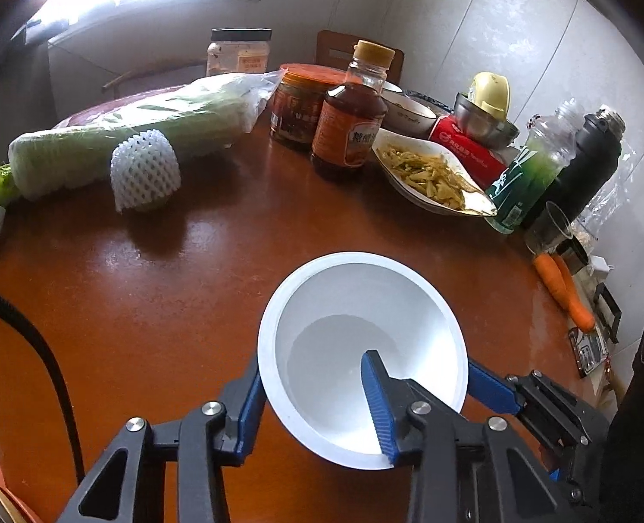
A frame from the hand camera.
[request] quick check: the point at (197, 110) or the point at (456, 243) closer to cam?
[reply] The point at (197, 110)
[request] quick check: the point at (238, 460) or the point at (117, 192) closer to cam?
[reply] The point at (238, 460)
[request] quick check: the point at (399, 360) or the point at (207, 168) closer to cam?
[reply] The point at (399, 360)
